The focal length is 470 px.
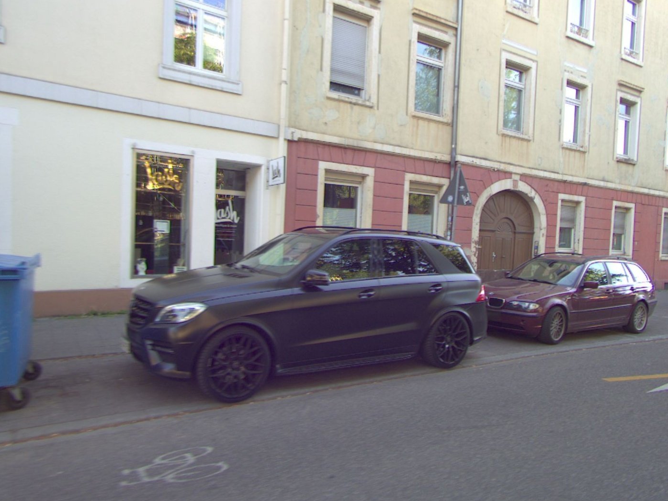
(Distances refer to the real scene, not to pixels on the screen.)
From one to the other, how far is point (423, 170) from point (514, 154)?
3.41 metres

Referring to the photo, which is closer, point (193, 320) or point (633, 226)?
point (193, 320)

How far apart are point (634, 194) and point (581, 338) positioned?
1154 centimetres

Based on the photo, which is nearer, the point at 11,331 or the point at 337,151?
the point at 11,331

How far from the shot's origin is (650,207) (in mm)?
17798

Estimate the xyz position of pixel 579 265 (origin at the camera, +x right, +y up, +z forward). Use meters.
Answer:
(4.41, -0.26, 8.57)

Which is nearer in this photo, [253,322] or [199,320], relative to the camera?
[199,320]

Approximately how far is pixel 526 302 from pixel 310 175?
202 inches

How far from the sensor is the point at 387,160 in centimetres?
1145

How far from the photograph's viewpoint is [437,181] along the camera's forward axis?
1239 centimetres

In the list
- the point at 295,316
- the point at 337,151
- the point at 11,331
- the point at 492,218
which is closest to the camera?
the point at 11,331

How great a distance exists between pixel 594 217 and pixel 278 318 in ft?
47.7

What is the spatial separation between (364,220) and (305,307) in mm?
6428

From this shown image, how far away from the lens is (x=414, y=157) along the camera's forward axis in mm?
11899

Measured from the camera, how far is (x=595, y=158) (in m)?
15.9

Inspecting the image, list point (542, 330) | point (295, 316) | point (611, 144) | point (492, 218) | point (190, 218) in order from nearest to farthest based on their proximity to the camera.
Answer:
1. point (295, 316)
2. point (542, 330)
3. point (190, 218)
4. point (492, 218)
5. point (611, 144)

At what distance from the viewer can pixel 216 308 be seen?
4.53 metres

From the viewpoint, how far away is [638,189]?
17210 mm

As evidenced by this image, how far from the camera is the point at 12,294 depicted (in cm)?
401

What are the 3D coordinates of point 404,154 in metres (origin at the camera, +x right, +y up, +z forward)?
(1.75, 2.28, 11.72)

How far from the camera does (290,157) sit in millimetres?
10128

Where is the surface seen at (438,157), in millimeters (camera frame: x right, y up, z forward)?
(2701, 2299, 12260)

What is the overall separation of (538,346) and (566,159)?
372 inches
